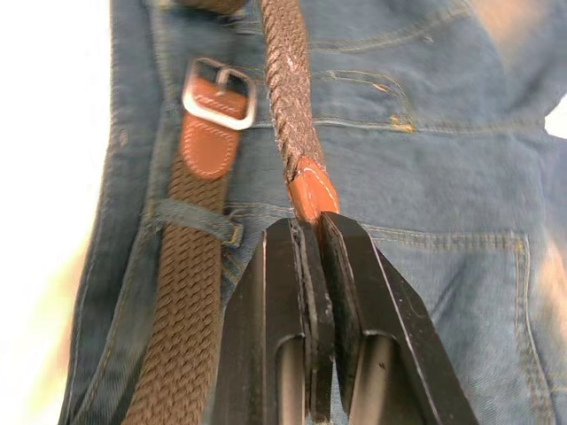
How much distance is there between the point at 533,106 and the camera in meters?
0.304

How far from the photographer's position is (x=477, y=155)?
0.866ft

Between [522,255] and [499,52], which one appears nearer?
[522,255]

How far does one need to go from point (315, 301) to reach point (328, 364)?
1.2 centimetres

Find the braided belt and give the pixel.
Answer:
(190, 293)

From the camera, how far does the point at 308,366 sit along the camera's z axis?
2.42 inches

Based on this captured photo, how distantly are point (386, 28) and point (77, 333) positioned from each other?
0.990ft

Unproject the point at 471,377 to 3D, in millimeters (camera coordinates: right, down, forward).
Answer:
(112, 100, 206)

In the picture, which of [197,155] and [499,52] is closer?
[197,155]

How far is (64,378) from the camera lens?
6.78 inches

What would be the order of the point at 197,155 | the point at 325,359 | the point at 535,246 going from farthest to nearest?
the point at 535,246 > the point at 197,155 > the point at 325,359

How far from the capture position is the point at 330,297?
0.235 feet

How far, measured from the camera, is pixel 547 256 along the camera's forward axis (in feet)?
0.822

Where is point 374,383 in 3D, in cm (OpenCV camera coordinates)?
(1.6, 3.1, 6.2)

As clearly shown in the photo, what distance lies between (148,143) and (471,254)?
22.0cm

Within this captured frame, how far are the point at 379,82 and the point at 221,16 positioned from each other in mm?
124

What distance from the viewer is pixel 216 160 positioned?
19.1 centimetres

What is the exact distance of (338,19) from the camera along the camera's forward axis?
27.7 centimetres

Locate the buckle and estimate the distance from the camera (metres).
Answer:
[220, 81], 0.205 metres
